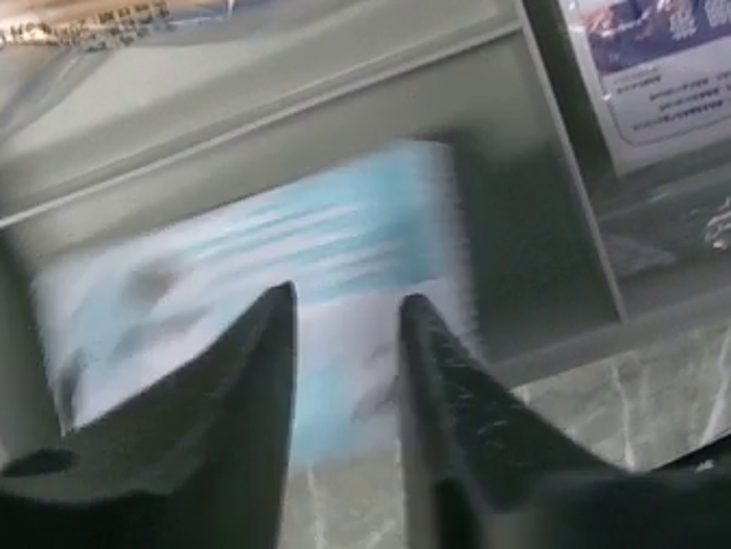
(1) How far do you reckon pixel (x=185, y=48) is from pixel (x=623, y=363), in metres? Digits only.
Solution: 0.134
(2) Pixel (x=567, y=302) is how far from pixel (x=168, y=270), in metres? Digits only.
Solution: 0.090
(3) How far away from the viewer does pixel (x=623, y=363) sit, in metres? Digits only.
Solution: 0.218
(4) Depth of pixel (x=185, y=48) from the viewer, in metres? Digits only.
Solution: 0.199
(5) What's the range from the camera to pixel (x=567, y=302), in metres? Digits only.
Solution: 0.195
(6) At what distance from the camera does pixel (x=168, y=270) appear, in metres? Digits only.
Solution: 0.187
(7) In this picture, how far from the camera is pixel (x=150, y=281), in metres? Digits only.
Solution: 0.189
